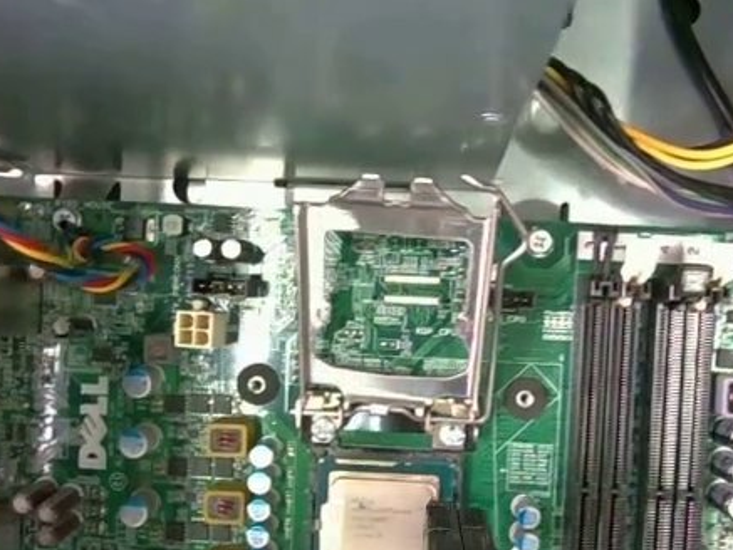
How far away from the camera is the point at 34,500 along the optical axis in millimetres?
185

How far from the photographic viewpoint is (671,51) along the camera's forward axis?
191 millimetres

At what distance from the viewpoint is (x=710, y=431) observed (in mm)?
175

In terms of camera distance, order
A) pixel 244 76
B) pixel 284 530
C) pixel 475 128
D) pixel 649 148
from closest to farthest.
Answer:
pixel 244 76
pixel 475 128
pixel 649 148
pixel 284 530

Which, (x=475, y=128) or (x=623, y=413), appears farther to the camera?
(x=623, y=413)

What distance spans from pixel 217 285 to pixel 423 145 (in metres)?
0.075

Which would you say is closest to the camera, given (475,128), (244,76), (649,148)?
(244,76)

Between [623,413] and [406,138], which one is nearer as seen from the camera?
[406,138]

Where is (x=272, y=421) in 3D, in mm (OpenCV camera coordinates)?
(-26, 42, 188)

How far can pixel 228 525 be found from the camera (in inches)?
7.40

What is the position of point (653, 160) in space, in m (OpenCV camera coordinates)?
(0.073, -0.029, 0.166)

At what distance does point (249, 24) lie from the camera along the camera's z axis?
0.280 feet

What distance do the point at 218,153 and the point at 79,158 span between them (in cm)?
4.2

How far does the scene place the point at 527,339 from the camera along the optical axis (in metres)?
0.182

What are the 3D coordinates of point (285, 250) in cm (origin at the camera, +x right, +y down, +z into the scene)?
(-2.2, -0.7, 19.0)

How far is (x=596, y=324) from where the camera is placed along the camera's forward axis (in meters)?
0.174

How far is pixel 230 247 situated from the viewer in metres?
0.181

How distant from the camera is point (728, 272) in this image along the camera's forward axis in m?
0.159

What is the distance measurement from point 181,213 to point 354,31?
12.0 centimetres

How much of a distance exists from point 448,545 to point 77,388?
0.121 meters

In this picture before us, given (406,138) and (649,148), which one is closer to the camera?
(406,138)

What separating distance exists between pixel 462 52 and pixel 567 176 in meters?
0.113

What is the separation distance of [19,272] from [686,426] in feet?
0.611
